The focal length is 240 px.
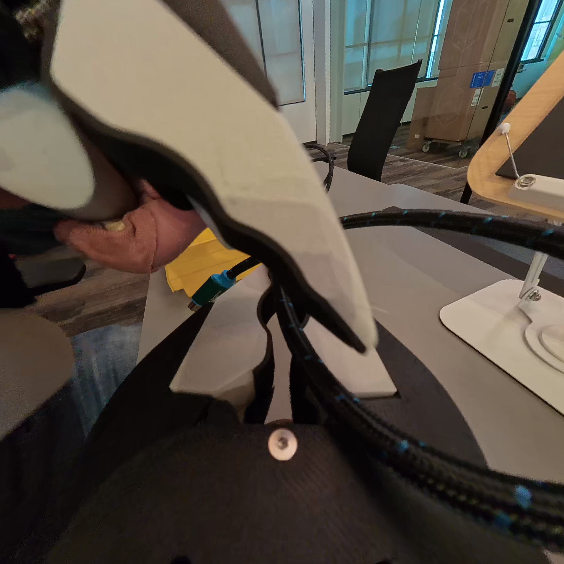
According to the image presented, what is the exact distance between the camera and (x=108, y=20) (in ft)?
0.14

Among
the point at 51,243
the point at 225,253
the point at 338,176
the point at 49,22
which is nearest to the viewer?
the point at 49,22

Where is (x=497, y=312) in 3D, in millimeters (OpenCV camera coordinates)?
(289, 41, 318)

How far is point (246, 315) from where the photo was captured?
3.49 inches

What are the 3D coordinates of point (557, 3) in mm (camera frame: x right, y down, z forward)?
(3861, -3903, 3311)

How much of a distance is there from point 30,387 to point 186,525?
6.3 centimetres

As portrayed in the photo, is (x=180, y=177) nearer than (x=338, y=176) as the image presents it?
Yes

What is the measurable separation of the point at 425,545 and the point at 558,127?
0.35 metres

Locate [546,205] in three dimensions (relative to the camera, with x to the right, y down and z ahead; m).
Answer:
(0.236, -0.068, 0.211)

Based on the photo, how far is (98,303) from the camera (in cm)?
161.7

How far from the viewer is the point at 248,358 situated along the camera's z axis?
2.85 inches

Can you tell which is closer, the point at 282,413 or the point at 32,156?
the point at 32,156

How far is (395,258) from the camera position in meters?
0.45

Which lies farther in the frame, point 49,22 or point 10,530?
point 10,530

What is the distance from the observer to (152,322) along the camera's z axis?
39.0 centimetres

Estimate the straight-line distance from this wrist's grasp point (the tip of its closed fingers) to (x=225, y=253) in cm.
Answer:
27.1

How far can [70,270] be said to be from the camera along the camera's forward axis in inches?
16.03

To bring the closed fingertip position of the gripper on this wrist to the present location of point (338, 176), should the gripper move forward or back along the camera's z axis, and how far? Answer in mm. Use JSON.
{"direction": "forward", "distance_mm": 760}

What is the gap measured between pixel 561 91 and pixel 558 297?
0.25 metres

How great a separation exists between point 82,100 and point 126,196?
0.05 meters

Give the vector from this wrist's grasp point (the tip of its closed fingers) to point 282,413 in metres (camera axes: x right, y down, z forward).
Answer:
(0.000, 0.157, 0.102)

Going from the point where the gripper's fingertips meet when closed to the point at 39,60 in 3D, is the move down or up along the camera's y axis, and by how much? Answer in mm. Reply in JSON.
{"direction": "up", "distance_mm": 32}

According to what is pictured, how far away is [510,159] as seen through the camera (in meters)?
0.24

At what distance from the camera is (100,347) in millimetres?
375

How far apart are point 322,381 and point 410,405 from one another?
0.075 ft

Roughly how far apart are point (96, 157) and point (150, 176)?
31 millimetres

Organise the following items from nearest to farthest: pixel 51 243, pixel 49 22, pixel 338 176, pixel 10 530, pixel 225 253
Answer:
pixel 49 22, pixel 51 243, pixel 10 530, pixel 225 253, pixel 338 176
